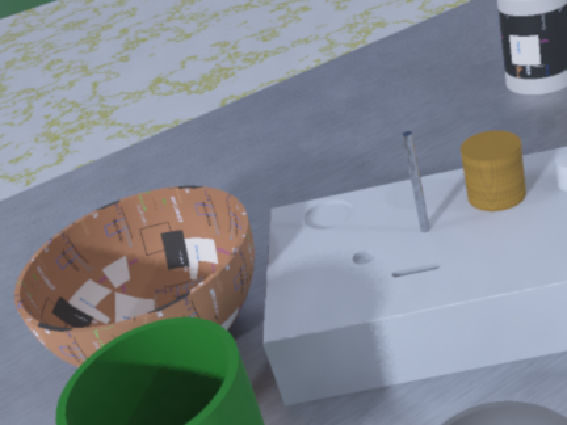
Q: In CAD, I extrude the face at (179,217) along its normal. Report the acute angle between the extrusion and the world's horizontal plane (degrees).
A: 13 deg.
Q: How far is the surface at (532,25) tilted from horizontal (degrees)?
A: 90 deg.
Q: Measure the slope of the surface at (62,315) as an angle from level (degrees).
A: 64 deg.
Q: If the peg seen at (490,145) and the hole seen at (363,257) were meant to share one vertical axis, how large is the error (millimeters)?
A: 92 mm.
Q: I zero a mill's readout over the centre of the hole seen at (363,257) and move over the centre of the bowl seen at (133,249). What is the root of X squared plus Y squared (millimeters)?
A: 133 mm.
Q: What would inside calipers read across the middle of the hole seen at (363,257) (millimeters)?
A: 13 mm.
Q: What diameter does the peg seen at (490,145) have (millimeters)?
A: 35 mm.
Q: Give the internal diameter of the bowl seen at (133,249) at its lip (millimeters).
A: 133 mm.
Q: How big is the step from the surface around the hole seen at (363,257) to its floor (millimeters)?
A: 5 mm.
